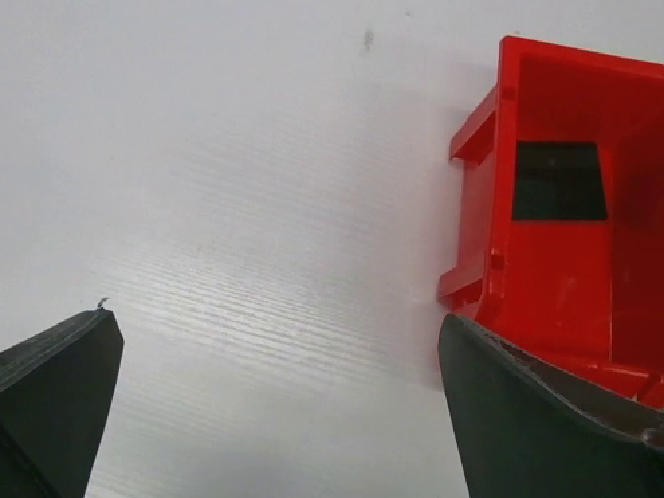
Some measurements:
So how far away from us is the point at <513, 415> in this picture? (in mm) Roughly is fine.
Approximately 99 mm
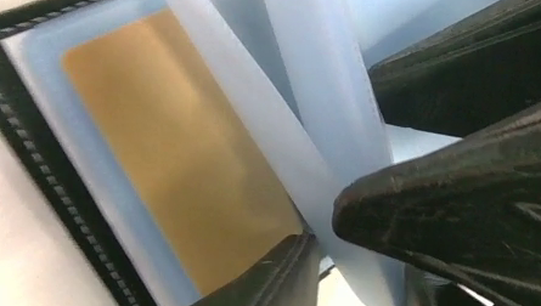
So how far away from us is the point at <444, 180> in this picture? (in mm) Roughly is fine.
Approximately 86 mm
